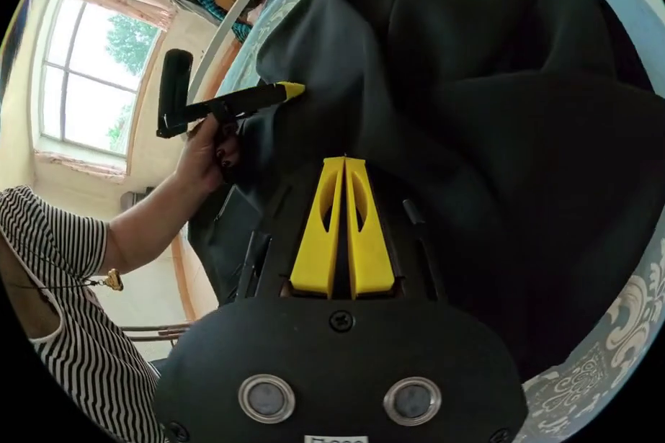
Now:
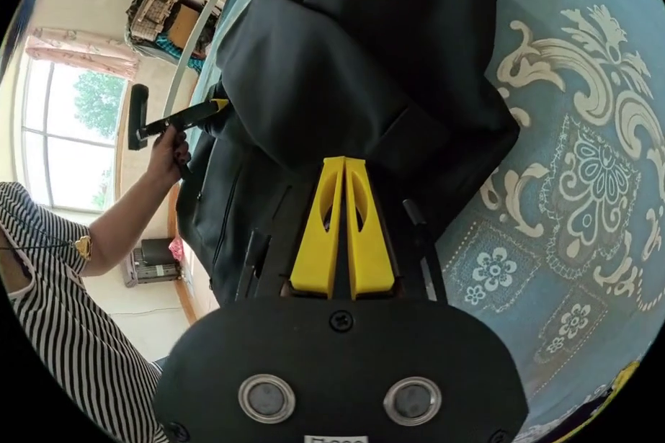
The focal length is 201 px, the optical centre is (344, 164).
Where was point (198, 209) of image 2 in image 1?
[214, 228]
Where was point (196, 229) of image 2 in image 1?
[209, 249]
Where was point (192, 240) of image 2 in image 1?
[203, 257]
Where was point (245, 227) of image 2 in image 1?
hidden
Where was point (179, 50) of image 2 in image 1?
[221, 10]
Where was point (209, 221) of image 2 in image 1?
[226, 257]
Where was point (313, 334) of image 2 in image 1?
on the gripper
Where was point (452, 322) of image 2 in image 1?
on the gripper
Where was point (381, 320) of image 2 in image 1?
on the gripper
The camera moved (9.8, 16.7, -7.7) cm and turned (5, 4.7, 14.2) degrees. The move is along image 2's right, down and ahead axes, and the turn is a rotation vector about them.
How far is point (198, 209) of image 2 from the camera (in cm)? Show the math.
Same point in image 1: (214, 228)
Lens distortion: too large to triangulate
Depth ≈ 47.6 cm
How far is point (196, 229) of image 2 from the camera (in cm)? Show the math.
Same point in image 1: (209, 249)
Lens distortion: too large to triangulate
Depth ≈ 45.5 cm
